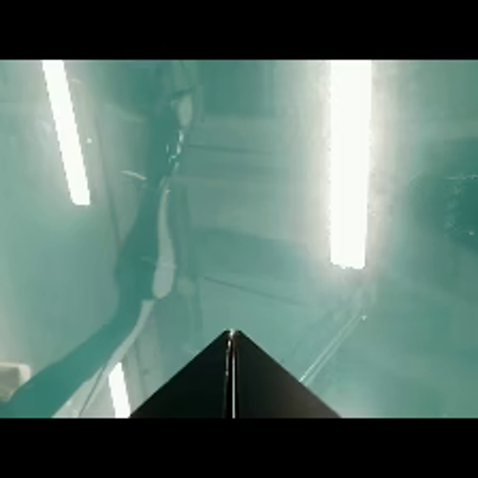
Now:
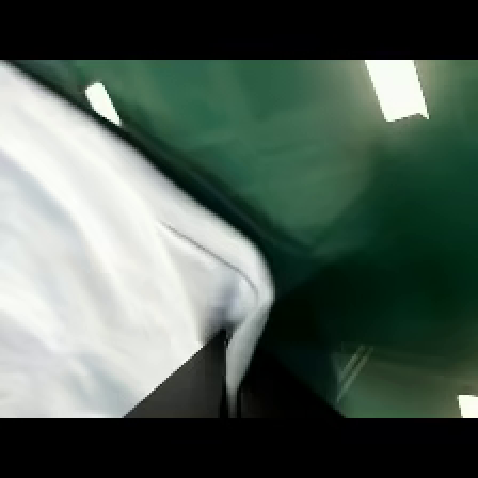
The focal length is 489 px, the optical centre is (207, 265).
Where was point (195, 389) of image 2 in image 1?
on the gripper
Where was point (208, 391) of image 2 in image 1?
on the gripper
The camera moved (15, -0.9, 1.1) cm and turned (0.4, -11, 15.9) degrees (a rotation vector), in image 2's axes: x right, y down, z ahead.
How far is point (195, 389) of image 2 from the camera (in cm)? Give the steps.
In image 1: it moves with the camera, so can't triangulate
Depth by eye ≈ 12.0 cm
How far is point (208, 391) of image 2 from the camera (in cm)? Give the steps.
In image 1: it moves with the camera, so can't triangulate
Depth by eye ≈ 12.1 cm
